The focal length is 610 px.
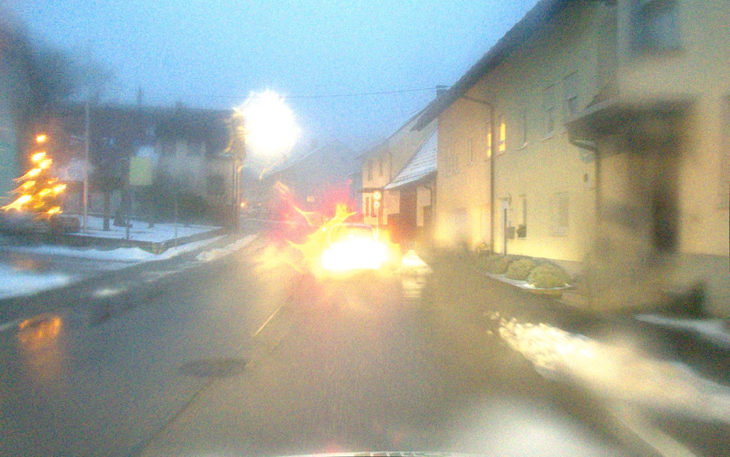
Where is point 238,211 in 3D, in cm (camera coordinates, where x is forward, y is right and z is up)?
(4920, -1064, 99)

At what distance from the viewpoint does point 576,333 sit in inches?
292

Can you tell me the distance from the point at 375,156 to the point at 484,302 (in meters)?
33.4

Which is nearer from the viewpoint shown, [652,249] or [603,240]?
[652,249]

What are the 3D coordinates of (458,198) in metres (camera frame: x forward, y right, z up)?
(26.23, 3.74, 1.04)

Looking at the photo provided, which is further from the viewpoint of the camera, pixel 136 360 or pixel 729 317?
pixel 729 317

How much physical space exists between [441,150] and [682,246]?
1927cm

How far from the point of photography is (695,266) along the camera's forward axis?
10.3 meters

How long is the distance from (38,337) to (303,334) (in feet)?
11.4

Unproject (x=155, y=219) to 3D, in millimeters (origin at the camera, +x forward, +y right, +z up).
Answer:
(43476, -15241, 340)

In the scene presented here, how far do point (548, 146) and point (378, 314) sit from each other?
8874mm

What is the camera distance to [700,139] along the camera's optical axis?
10344 mm

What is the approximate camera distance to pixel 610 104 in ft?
35.3

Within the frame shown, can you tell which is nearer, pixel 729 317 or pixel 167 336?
pixel 167 336

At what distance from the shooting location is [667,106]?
10949mm

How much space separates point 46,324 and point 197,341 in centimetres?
302

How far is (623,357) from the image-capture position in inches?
248

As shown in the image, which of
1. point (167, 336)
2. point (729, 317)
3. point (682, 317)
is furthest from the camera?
point (682, 317)

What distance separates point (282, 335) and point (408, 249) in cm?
1044

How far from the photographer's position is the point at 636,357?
6.13 meters

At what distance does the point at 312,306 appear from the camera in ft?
35.5

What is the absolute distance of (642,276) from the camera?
11.1 meters

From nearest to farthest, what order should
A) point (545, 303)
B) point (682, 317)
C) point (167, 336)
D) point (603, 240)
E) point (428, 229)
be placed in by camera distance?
point (167, 336) → point (682, 317) → point (545, 303) → point (603, 240) → point (428, 229)
